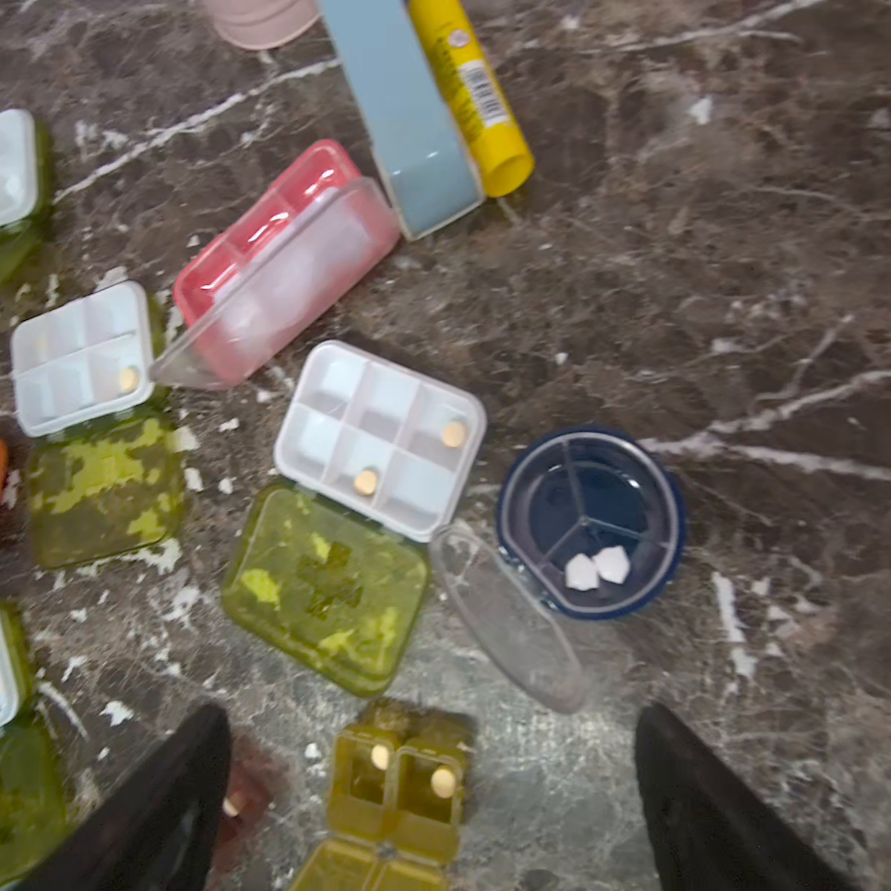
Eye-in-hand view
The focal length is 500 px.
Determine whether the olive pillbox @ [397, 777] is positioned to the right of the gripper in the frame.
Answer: no
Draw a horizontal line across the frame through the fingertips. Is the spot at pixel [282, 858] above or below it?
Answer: below
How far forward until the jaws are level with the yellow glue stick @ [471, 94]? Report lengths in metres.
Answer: about 0.205 m
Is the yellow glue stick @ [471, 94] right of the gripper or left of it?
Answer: right
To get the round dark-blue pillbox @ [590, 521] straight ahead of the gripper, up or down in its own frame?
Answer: down
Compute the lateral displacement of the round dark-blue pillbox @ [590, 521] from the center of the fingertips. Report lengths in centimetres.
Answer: right by 6.7 cm
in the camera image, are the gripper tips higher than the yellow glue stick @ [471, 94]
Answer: no
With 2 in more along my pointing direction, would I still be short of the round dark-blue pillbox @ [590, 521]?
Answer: yes
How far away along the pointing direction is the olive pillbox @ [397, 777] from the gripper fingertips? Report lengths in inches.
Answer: about 2.7 in
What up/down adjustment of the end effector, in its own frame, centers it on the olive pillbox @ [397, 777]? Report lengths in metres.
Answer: down by 0.126 m
